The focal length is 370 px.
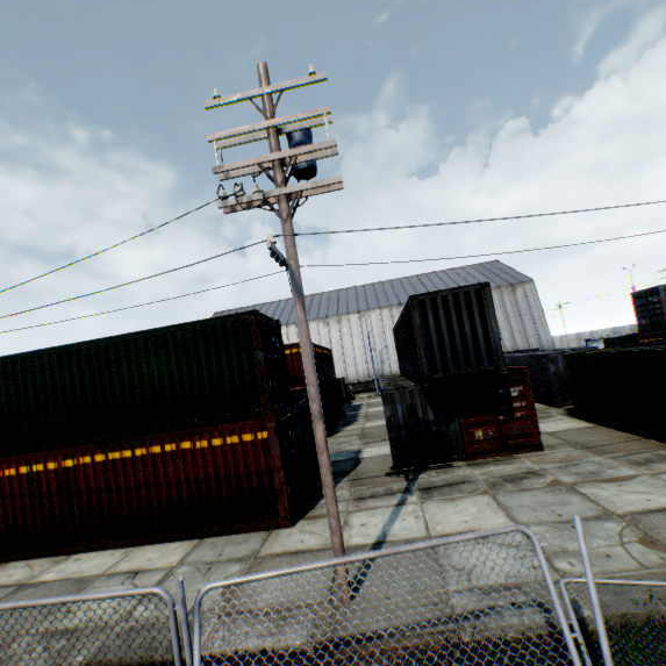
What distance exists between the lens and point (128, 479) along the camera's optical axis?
34.4 ft

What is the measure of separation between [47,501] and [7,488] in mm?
1336

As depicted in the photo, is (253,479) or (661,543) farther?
(253,479)

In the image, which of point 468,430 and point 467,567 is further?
point 468,430

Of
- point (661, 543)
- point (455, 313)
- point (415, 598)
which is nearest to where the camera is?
point (415, 598)

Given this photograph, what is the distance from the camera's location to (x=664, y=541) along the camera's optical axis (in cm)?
652

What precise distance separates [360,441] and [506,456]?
8.36m

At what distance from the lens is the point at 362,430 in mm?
22959

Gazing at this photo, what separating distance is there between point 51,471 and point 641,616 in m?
13.8

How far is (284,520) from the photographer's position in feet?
32.2

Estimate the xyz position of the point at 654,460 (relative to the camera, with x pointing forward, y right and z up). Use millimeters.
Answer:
(10332, 9117, -3638)

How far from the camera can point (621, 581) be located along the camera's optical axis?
5.54 metres

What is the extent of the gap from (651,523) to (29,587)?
45.7 ft

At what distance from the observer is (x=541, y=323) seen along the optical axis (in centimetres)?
4682

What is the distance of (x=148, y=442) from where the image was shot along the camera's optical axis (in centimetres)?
1048

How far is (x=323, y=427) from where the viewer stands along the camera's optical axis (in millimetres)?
6550

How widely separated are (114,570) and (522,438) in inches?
510

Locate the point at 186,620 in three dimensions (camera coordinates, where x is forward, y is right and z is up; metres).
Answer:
(3.48, -1.41, -2.78)

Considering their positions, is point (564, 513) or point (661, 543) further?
point (564, 513)

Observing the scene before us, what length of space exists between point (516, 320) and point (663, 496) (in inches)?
1681

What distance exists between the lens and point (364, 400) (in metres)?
42.7

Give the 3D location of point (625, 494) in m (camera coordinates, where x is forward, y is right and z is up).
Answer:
(8.56, 6.90, -3.82)

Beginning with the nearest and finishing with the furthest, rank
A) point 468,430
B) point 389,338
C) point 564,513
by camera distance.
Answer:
point 564,513 → point 468,430 → point 389,338
